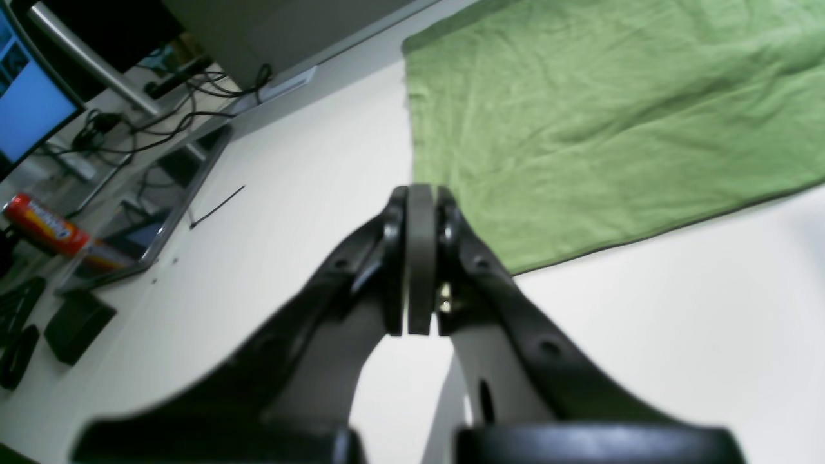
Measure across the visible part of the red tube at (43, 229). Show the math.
Physical size ≈ 5.8 cm
Edges: (37, 241), (54, 213)
Size in the image = √((54 - 37)² + (241 - 213)²) = 33 px
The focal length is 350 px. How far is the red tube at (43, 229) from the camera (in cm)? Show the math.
Distance from the camera = focal length × physical size / size in the image = 350 × 5.8 / 33 = 61.5 cm
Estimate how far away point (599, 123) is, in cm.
27.2
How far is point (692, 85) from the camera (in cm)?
25.2
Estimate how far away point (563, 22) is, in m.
0.386
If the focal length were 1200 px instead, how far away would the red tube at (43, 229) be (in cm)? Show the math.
Distance from the camera = focal length × physical size / size in the image = 1200 × 5.8 / 33 = 210.9 cm
